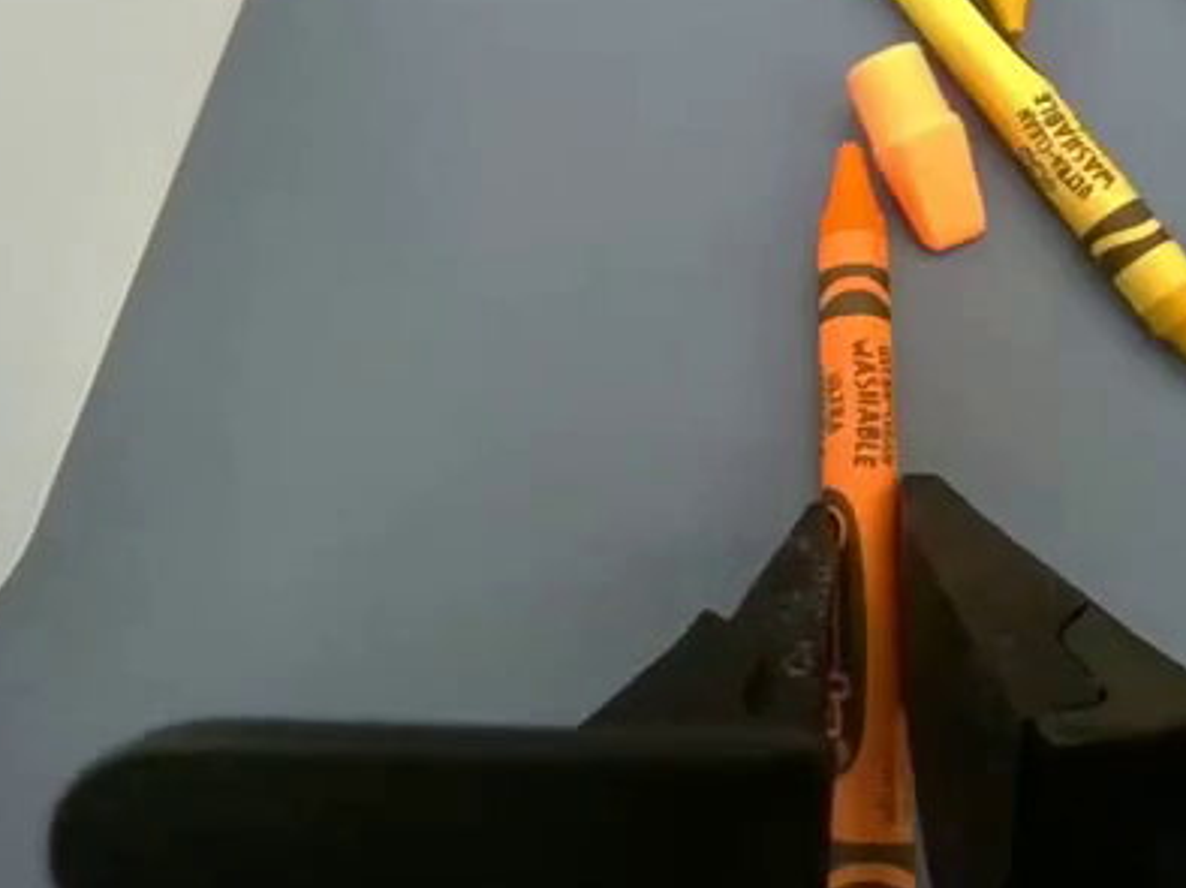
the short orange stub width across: 1.1 centimeters
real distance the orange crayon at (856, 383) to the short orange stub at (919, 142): 2.9 centimeters
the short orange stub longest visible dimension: 2.4 centimeters
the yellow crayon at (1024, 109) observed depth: 11.2 centimeters
